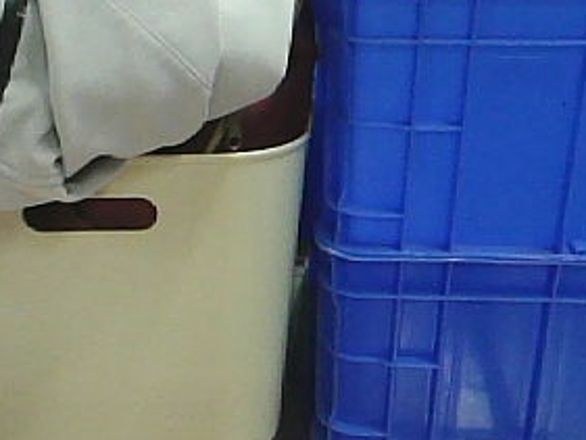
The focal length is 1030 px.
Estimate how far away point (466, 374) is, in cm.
65.6
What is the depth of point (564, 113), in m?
0.580
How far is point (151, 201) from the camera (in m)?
0.591
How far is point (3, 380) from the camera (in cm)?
63.9
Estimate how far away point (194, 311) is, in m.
0.625
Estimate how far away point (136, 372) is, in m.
0.643
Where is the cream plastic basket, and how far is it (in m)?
(140, 318), 0.626 m
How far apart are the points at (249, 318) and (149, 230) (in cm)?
8.4
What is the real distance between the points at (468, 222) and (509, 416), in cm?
14.4
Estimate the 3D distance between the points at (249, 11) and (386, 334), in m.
0.232
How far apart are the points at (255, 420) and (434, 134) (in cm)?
22.1
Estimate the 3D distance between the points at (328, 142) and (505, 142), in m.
0.105
